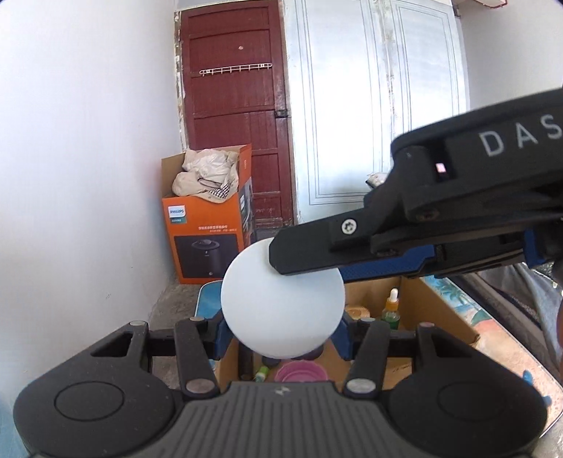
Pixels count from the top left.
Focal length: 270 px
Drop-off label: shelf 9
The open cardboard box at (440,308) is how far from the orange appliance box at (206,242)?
approximately 1.27m

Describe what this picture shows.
A black gripper holds a smooth white object in a room with an open box of assorted items, a tall orange carton, a dark red door and white panelled doors.

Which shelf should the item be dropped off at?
It should be dropped off at shelf 9.

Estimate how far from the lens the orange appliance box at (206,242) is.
approximately 1.44m

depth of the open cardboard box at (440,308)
approximately 0.34m

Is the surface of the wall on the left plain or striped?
Plain

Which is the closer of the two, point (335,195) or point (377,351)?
point (377,351)

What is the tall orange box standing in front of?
The closed door

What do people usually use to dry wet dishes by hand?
A dish towel

